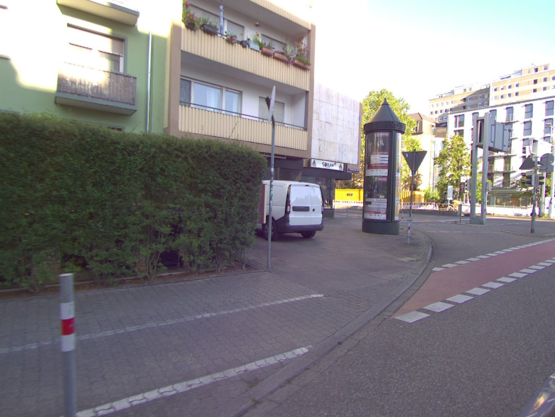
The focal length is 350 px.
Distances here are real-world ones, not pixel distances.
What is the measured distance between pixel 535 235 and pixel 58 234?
17.7m

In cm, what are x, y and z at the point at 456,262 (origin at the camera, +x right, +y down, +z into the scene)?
(441, 129, 845)

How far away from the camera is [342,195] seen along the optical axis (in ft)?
174

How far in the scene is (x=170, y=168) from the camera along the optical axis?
227 inches

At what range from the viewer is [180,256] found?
6584 millimetres

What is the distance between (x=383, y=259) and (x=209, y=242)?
173 inches

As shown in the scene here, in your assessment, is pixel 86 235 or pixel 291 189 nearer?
pixel 86 235

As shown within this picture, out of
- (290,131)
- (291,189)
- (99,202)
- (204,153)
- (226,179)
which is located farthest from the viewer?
(290,131)

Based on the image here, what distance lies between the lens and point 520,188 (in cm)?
5746

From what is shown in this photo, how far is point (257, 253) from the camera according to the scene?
8.38 meters

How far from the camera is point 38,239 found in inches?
193

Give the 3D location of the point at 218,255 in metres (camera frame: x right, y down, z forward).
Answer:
(-1.30, 0.99, 7.60)

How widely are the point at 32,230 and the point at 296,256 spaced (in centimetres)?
522

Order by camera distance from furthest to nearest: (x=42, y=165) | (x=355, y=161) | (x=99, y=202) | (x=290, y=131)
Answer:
1. (x=355, y=161)
2. (x=290, y=131)
3. (x=99, y=202)
4. (x=42, y=165)

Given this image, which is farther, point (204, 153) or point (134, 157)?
point (204, 153)

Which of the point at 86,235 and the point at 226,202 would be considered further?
the point at 226,202

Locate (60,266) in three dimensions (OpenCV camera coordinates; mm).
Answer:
(-3277, 848, 5290)

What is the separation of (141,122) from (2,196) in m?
8.43

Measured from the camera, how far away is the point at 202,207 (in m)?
6.23

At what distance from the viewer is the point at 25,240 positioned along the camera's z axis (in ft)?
15.7

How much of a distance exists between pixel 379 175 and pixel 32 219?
38.6 feet

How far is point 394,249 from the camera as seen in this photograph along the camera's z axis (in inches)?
391

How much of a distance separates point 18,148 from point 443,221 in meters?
24.2
